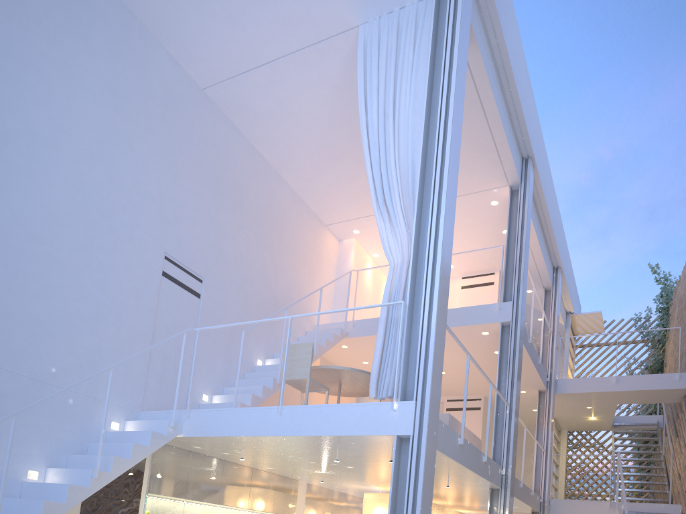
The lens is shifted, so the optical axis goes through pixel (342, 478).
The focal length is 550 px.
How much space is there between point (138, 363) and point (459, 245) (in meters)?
3.54

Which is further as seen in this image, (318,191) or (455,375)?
(455,375)

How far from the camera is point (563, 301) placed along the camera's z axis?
6.90 metres

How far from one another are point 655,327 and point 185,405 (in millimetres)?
6594

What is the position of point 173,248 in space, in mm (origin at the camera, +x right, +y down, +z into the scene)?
(-1124, -1522, 3648)

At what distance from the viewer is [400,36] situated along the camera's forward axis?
3.12 meters

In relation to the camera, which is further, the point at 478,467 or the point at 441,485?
the point at 441,485

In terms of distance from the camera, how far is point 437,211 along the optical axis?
269cm

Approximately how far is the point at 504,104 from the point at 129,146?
8.53ft

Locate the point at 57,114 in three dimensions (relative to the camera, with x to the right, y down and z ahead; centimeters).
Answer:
(-151, -193, 292)

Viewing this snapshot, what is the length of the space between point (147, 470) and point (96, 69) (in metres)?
2.30

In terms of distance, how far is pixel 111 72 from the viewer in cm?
319

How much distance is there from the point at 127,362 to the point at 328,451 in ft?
4.41

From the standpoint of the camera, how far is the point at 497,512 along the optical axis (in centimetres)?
424

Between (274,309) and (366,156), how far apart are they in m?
1.78

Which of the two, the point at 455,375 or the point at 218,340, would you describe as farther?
the point at 455,375

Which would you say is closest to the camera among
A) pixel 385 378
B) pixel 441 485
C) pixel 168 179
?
pixel 385 378

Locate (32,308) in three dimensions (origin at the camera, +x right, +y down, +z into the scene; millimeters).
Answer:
(-1593, -874, 2828)

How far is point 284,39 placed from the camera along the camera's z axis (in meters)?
3.39

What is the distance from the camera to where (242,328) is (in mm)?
4291

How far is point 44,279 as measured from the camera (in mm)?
2880

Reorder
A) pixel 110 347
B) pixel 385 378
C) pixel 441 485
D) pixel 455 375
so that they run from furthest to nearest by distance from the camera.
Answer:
pixel 455 375, pixel 441 485, pixel 110 347, pixel 385 378

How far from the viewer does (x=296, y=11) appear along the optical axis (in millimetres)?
3206
